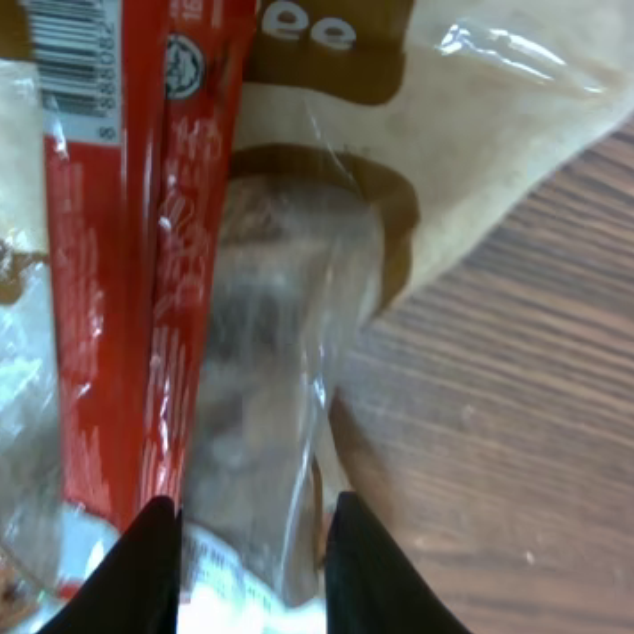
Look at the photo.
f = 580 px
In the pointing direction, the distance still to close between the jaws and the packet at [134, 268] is 2.1 centimetres.
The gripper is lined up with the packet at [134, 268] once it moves 1.8 centimetres to the left and 3.7 centimetres up.
